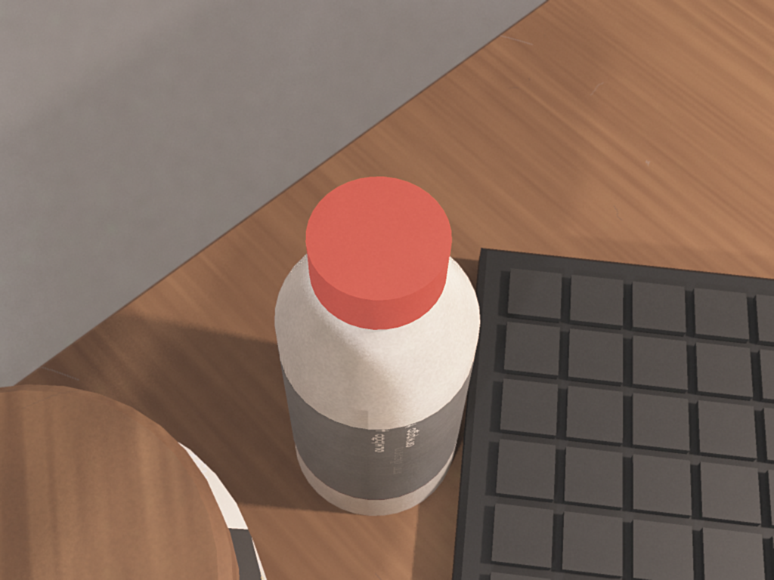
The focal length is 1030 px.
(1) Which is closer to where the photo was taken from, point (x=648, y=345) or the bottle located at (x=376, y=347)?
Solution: the bottle located at (x=376, y=347)
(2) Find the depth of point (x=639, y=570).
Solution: roughly 28 centimeters
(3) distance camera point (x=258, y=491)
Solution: roughly 30 centimeters
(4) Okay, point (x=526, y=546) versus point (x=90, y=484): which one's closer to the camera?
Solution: point (x=90, y=484)
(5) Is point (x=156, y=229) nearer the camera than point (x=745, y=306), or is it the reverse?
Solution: point (x=745, y=306)
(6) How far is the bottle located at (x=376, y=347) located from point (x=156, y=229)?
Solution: roughly 99 centimeters
